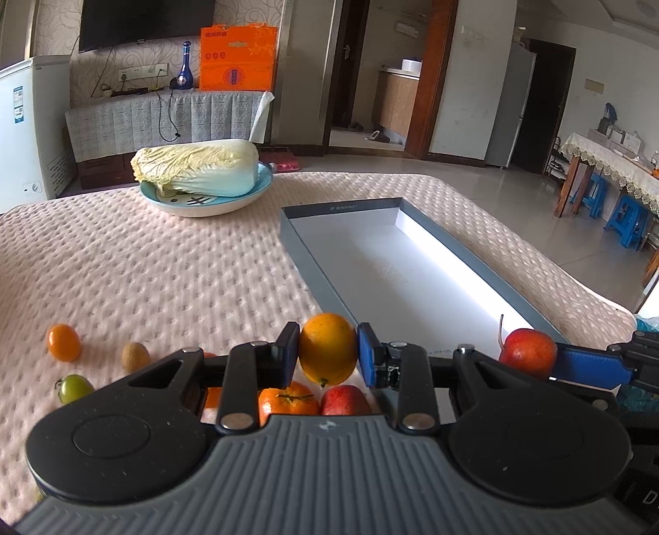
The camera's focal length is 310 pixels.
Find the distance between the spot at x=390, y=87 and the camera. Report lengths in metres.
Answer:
~2.989 m
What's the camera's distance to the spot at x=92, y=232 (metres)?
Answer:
~0.322 m
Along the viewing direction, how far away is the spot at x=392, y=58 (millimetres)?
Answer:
~3023 mm
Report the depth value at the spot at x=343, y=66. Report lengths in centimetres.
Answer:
~296.4 cm
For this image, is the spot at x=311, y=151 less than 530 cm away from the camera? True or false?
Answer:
True
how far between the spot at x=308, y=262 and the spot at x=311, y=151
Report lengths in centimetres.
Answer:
~206.7 cm
